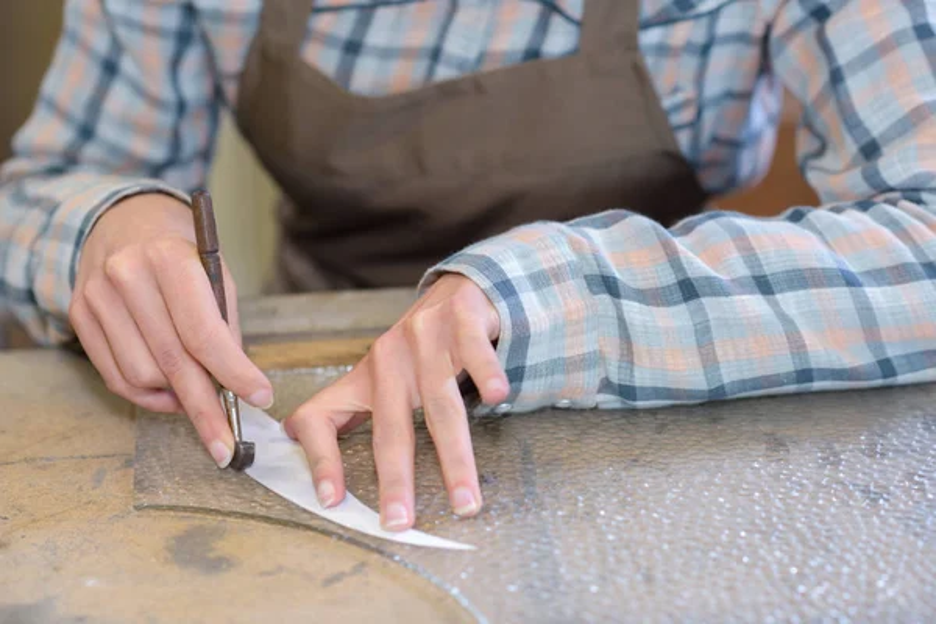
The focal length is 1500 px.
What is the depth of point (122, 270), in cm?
82.2
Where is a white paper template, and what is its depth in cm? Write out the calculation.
Location: (300, 489)
Endpoints: (241, 423), (471, 548)
Apparent size = sqrt((471 - 241)^2 + (548 - 423)^2) = 262 px
Physical size ≈ 13.5 cm
Depth = focal length * physical size / apparent size = 1500 * 13.5 / 262 = 77.3 cm
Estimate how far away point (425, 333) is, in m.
0.763
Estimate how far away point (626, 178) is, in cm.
102.3
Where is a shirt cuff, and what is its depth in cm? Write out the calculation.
Location: (538, 314)
Endpoints: (512, 231), (568, 407)
Apparent size = sqrt((568 - 512)^2 + (407 - 231)^2) = 185 px
Physical size ≈ 9.7 cm
Depth = focal length * physical size / apparent size = 1500 * 9.7 / 185 = 78.6 cm
